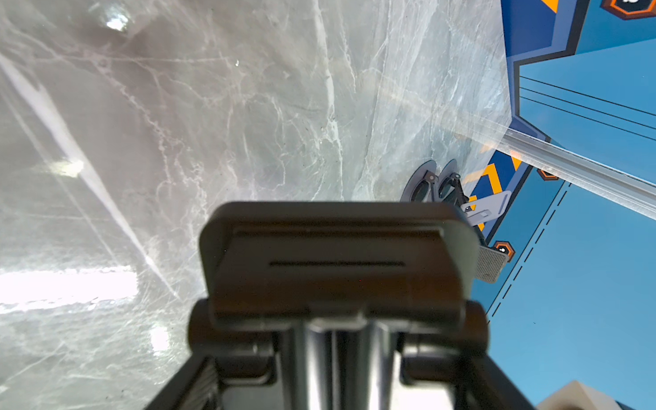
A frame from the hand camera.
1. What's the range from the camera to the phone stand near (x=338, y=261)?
7.0cm
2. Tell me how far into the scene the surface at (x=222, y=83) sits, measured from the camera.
13.5cm
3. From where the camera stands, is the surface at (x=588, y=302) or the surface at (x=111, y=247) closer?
the surface at (x=111, y=247)
